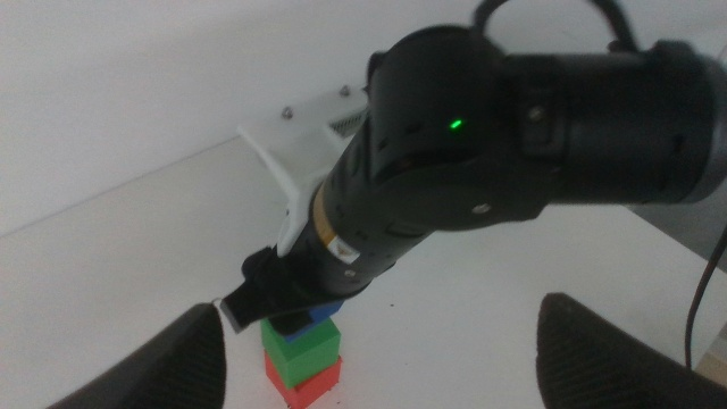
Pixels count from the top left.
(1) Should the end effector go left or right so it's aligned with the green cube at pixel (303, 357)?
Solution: left
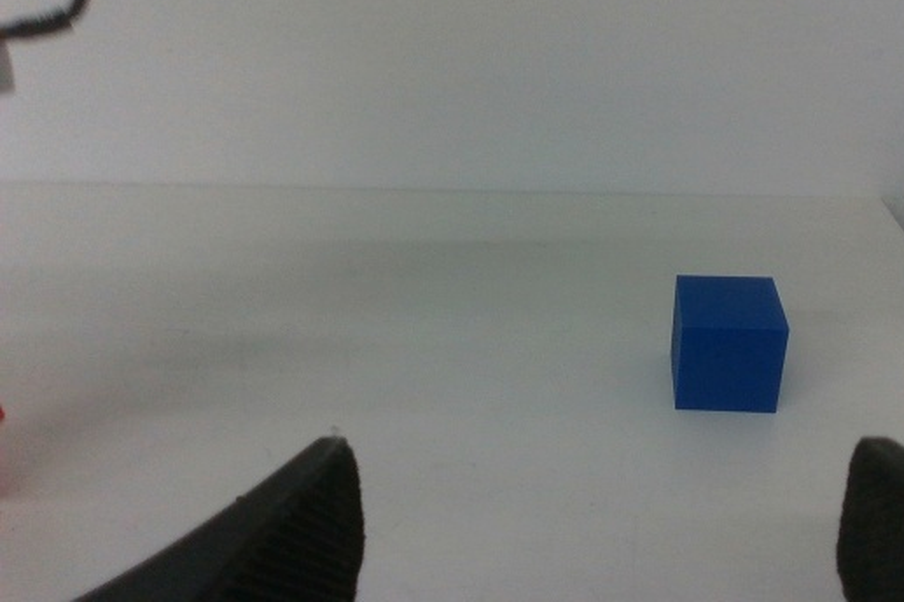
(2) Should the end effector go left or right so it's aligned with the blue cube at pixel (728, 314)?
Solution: right
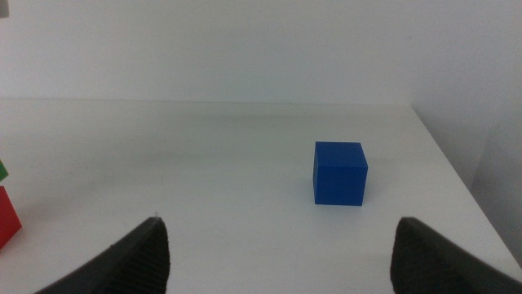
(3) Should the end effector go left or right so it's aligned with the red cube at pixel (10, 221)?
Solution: left
